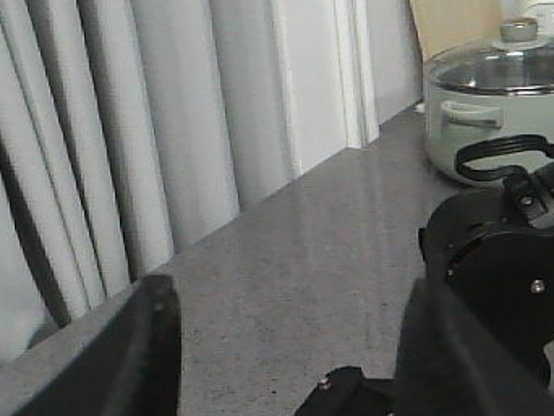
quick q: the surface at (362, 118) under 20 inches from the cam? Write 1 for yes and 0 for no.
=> 0
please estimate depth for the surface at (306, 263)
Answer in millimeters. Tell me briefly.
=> The surface at (306, 263) is at a depth of 874 millimeters.
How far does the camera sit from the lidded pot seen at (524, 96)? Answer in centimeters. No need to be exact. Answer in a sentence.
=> Relative to the camera, the lidded pot seen at (524, 96) sits at a depth of 89 centimeters.
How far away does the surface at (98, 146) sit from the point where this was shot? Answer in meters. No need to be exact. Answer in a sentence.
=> In camera coordinates, the surface at (98, 146) has a depth of 0.85 meters.
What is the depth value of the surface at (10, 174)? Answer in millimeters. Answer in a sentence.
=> Seen from the camera, the surface at (10, 174) lies at a depth of 782 millimeters.
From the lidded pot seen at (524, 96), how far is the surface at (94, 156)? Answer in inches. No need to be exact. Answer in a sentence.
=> The lidded pot seen at (524, 96) and the surface at (94, 156) sit about 19 inches from each other.
